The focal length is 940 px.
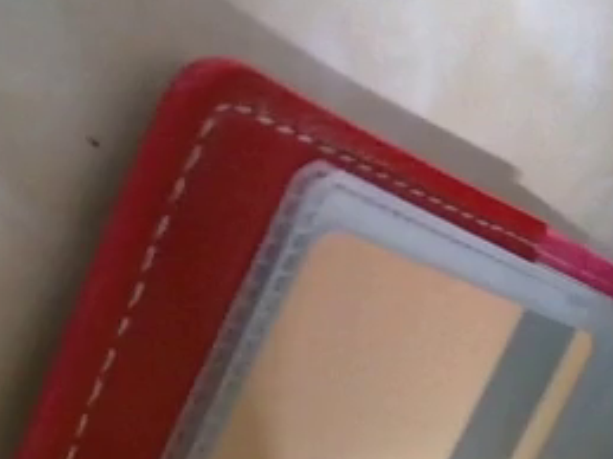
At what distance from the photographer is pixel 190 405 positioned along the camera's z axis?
0.085 m

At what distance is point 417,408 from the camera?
107mm

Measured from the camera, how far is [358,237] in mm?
91

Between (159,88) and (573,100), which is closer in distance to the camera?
(159,88)

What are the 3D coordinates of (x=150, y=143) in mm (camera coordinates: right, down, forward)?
(-13, -7, 76)

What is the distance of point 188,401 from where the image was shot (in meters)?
0.084

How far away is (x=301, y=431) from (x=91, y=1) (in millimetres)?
48

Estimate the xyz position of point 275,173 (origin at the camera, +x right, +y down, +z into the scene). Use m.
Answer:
(-0.003, -0.005, 0.082)

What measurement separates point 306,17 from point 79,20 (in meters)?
0.023

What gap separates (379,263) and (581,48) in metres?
0.042

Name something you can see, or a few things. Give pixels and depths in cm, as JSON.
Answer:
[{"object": "beige-gold card", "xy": [365, 398], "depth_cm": 10.0}, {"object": "card holder", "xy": [102, 398], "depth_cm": 7.9}]

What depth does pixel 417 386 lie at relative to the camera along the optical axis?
0.346 ft

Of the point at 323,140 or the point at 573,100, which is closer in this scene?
the point at 323,140

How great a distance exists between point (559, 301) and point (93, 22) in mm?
74

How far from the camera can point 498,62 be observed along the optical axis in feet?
0.347

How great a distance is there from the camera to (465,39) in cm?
10.1

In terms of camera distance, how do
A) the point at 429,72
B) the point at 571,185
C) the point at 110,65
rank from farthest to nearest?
the point at 571,185, the point at 429,72, the point at 110,65

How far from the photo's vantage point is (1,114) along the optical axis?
6.9 cm
